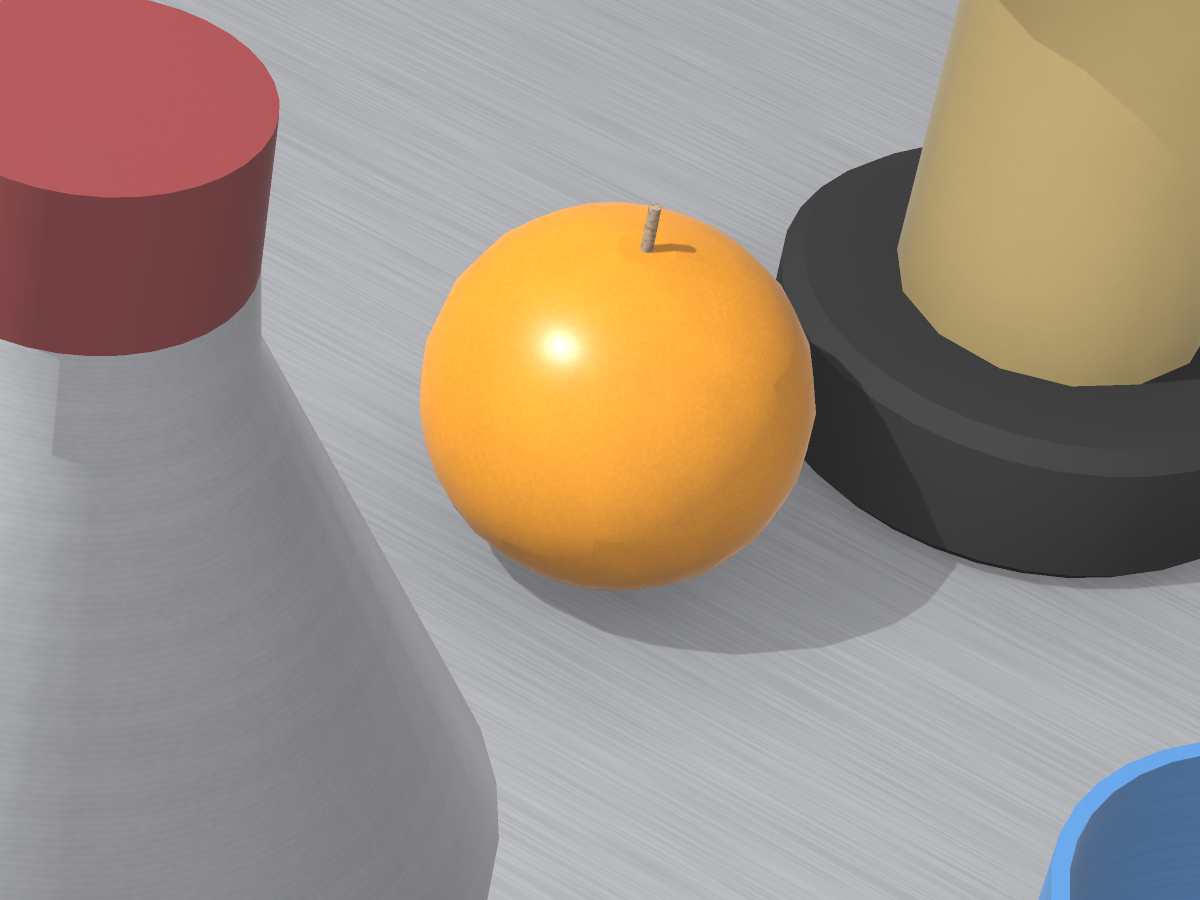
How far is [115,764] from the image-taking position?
1.014ft

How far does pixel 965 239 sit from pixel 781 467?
73 mm

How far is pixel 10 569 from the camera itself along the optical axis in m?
0.304

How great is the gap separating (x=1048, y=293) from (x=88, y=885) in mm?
464

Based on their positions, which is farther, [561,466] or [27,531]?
[561,466]

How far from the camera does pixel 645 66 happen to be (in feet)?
2.945

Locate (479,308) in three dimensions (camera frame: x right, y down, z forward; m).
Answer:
(-0.023, -0.027, 0.709)

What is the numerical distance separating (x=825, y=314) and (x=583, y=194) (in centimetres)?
10.2

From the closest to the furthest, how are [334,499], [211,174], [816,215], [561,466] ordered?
[211,174]
[334,499]
[561,466]
[816,215]

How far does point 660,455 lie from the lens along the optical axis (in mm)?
695

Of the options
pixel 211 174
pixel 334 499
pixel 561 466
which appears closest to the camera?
pixel 211 174

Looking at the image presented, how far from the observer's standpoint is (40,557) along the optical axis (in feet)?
0.998

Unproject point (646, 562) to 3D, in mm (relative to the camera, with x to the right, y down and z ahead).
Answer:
(9, 22, 711)

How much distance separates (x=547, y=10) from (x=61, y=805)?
0.619 m

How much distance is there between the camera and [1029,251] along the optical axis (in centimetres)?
74.4

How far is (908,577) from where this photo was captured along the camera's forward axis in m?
0.760

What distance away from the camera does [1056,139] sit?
2.387 ft

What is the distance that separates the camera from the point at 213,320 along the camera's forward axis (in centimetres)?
30.2

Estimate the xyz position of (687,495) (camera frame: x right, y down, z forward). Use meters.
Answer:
(0.017, 0.009, 0.701)

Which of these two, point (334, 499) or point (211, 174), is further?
point (334, 499)

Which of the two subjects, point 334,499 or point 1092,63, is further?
point 1092,63

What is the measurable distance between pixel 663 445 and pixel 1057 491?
9.8cm

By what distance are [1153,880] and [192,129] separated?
368mm
